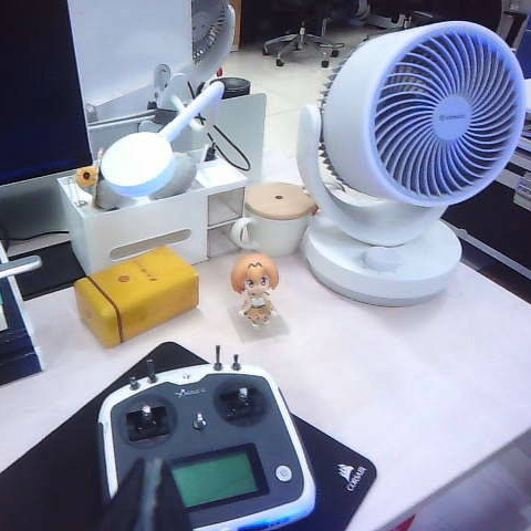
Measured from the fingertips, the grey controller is 36 cm away.
